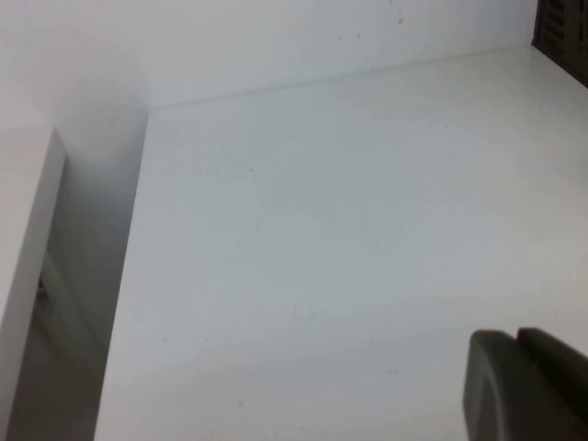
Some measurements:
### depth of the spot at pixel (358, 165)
Roughly 435 mm.

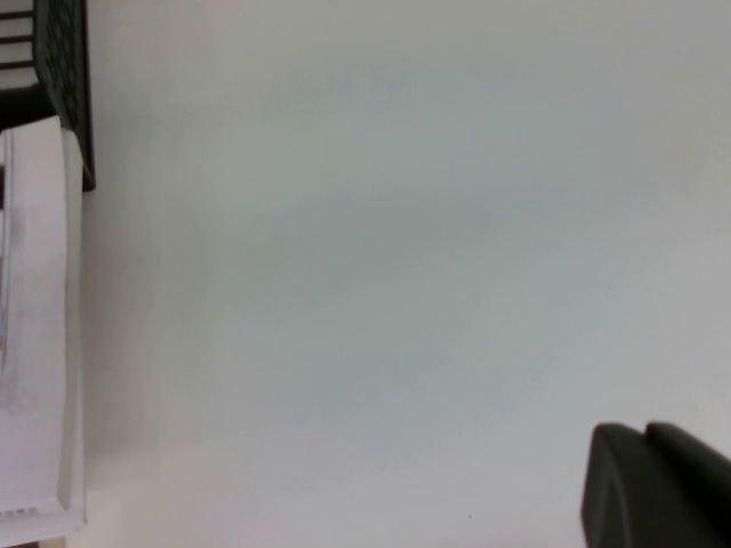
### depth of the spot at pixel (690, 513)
Roughly 86 mm.

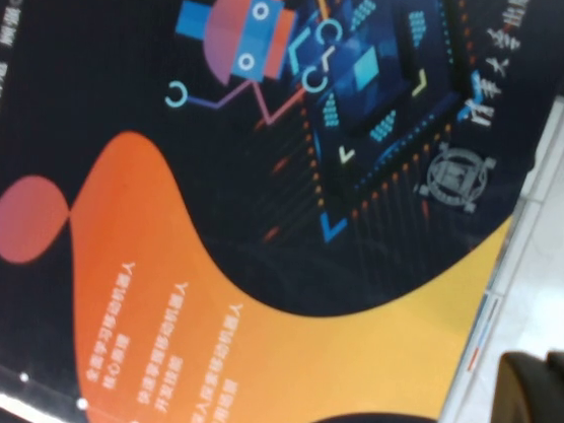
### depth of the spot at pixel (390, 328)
Roughly 155 mm.

